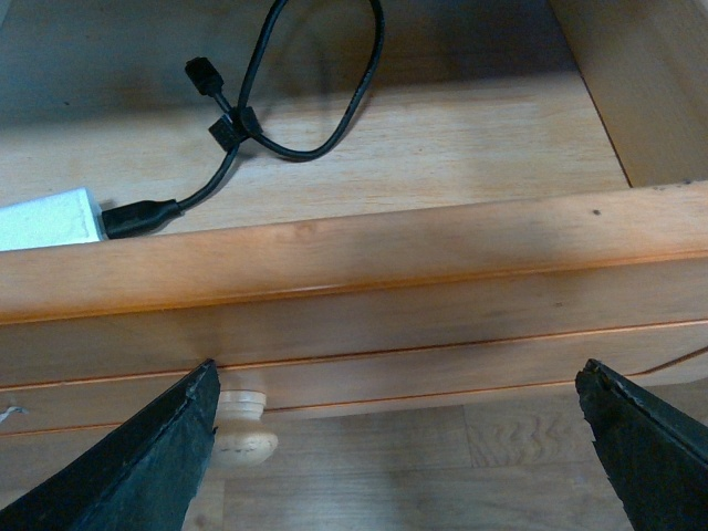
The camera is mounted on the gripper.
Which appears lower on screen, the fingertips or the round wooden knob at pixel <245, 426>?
The round wooden knob at pixel <245, 426> is lower in the picture.
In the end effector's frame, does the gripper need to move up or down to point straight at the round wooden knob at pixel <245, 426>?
Go down.
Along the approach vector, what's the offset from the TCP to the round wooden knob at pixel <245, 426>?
8mm from the fingertips.
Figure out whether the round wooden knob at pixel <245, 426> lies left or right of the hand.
Left, no doubt.
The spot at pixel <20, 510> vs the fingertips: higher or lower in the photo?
The spot at pixel <20, 510> is lower in the photo.
